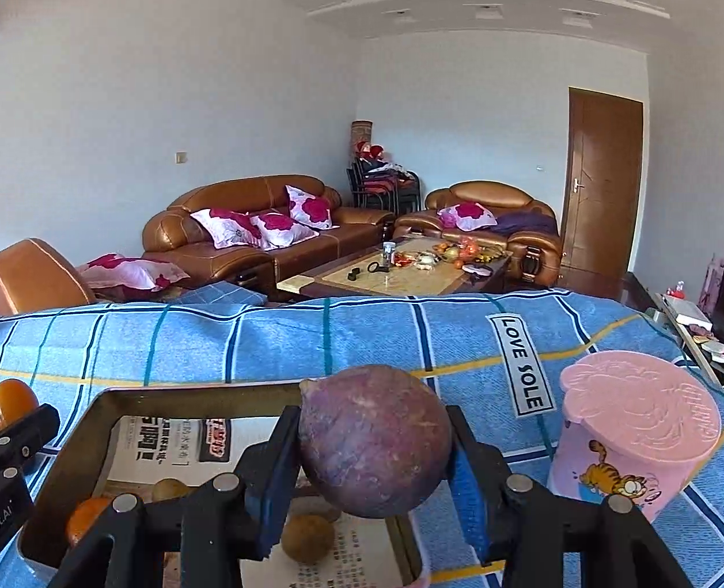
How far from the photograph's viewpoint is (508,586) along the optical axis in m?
0.04

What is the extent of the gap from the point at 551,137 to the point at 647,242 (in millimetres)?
1571

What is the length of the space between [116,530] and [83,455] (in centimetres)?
18.2

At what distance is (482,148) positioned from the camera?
3.67 meters

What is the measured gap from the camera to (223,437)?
0.726 feet

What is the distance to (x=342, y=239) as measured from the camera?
9.024ft

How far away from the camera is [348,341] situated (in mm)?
281

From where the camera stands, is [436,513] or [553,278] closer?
[436,513]

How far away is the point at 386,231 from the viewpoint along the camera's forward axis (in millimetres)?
3406

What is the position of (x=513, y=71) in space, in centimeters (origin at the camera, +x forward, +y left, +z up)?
(322.1, -170.5, 260.2)

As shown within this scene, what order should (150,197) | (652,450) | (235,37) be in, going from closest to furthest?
(652,450) → (150,197) → (235,37)

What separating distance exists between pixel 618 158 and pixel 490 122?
155.7 cm

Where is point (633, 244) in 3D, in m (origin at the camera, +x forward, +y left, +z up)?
(3.186, -3.126, 0.646)

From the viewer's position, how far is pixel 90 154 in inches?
66.50

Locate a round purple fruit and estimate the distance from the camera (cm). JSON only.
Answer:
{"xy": [375, 441], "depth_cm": 8.3}

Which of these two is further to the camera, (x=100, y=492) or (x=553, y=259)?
(x=553, y=259)

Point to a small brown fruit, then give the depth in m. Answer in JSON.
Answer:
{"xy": [307, 539], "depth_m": 0.141}

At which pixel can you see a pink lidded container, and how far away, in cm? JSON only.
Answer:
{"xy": [639, 433], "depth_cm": 11.8}

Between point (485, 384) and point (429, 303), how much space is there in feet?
0.29

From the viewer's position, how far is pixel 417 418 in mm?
88
